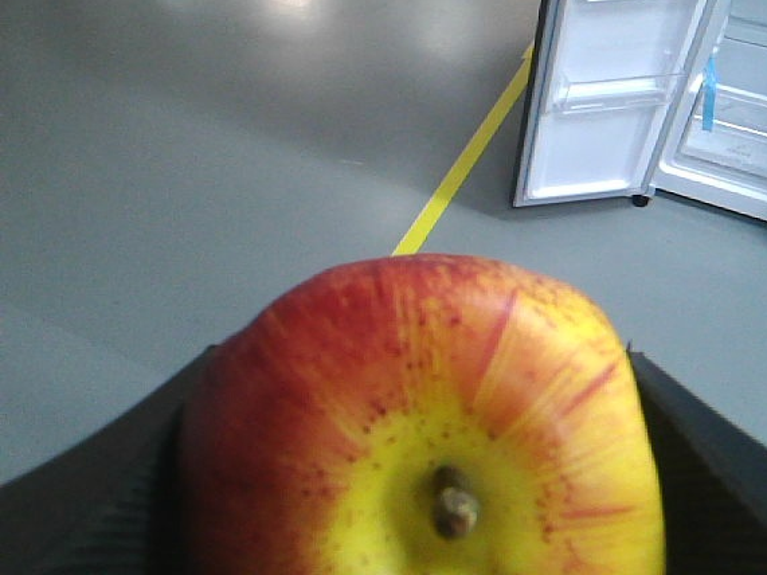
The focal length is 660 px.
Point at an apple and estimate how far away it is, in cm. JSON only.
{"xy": [422, 414], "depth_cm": 8.6}
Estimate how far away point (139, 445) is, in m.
0.085
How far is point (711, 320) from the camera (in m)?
1.596
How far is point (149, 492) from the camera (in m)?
0.082
